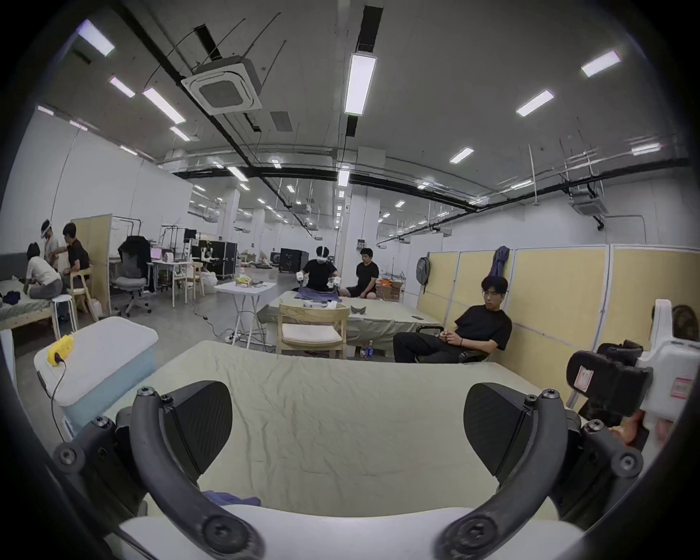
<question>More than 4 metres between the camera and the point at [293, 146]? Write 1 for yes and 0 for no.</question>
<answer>1</answer>
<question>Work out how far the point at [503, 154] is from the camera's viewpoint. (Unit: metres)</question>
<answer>4.402 metres</answer>
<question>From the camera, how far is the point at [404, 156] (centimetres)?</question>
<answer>653.7 centimetres</answer>
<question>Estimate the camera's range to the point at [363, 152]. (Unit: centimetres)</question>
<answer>640.9 centimetres</answer>
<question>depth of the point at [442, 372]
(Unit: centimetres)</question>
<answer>107.2 centimetres</answer>
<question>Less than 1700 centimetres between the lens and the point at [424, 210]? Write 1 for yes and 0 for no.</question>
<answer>1</answer>
